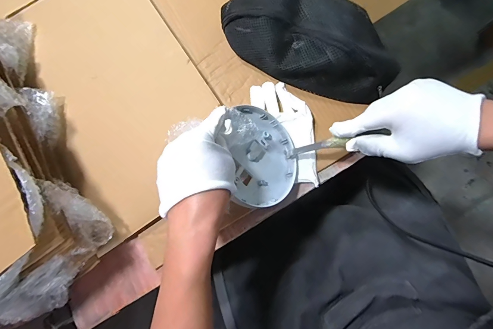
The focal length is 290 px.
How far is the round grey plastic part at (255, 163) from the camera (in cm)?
39.2
